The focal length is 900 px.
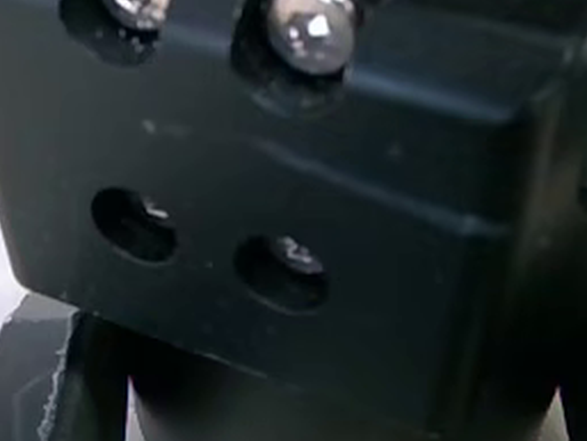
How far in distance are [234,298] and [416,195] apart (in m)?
0.015

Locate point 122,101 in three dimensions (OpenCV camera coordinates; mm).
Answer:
(-11, -7, 55)

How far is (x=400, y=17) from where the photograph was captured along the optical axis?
0.049m

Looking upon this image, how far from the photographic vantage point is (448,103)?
4.9cm

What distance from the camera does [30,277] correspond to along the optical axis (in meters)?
0.064

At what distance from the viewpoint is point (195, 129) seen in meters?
0.054

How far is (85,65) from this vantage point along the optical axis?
0.055 m

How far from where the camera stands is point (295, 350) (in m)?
0.060

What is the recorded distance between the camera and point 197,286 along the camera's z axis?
2.36 inches

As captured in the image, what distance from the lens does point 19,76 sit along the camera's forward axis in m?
0.057

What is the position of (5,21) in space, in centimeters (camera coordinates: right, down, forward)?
(-1.8, -1.2, 5.5)

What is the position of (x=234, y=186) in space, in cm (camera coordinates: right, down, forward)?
(-0.4, -0.2, 5.5)

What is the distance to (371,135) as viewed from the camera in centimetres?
5.1
